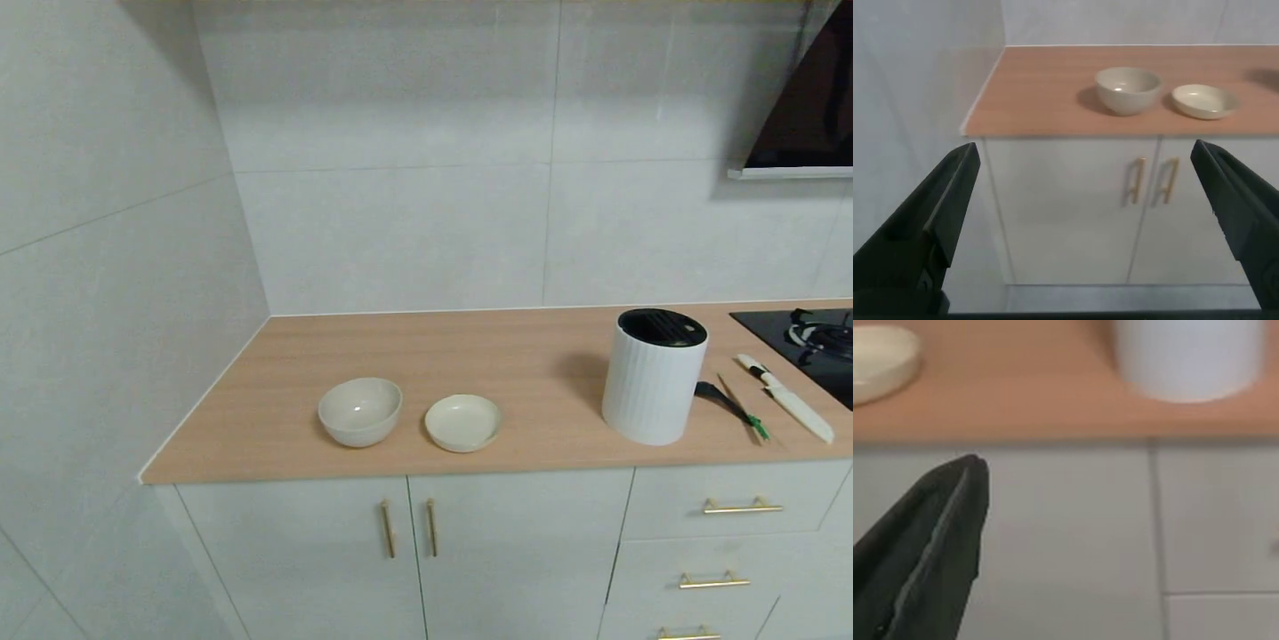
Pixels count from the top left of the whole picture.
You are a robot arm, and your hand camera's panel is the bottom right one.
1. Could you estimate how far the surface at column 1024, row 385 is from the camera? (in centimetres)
66.2 cm
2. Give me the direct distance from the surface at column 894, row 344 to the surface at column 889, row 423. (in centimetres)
14.2 cm
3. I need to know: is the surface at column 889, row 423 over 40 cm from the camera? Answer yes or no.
Yes
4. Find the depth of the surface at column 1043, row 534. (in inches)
28.1 in
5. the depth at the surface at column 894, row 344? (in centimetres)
74.3 cm
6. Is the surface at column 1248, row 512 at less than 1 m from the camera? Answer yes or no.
Yes
